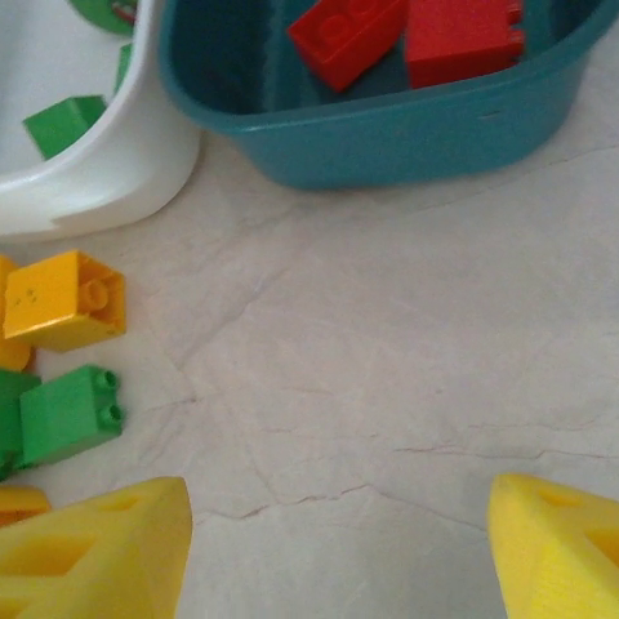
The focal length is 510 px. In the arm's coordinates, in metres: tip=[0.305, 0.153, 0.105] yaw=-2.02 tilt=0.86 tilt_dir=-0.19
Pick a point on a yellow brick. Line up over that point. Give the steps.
Yellow brick: at (66, 301)
Spot straight below the gripper: (413, 502)
Offset right in the image ~ -0.135 m
Offset up in the image ~ 0.080 m
Image right, in the arm's axes = (cos(yaw), sin(yaw)) = (cos(-2.02), sin(-2.02)) = (-0.434, -0.901)
Image up, in the arm's axes = (-sin(yaw), cos(yaw)) = (0.901, -0.434)
Move = offset right * image right + offset up * image up = -0.135 * (-0.434, -0.901) + 0.080 * (0.901, -0.434) = (0.131, 0.087) m
Goal = tip + move = (0.305, 0.153) + (0.131, 0.087) = (0.436, 0.240) m
Length of the move = sqrt(0.131**2 + 0.087**2) = 0.157 m
Lined up before moving (within 0.02 m)? 0.157 >= 0.02, so no
